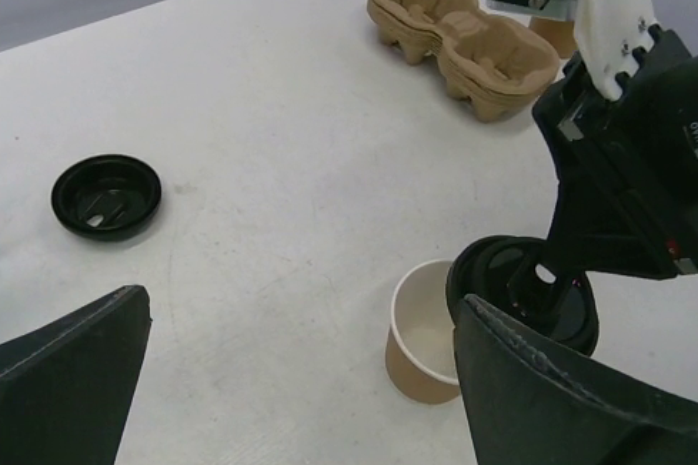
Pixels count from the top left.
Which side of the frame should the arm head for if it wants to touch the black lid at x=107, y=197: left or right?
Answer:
left
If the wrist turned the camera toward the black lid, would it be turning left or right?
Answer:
left
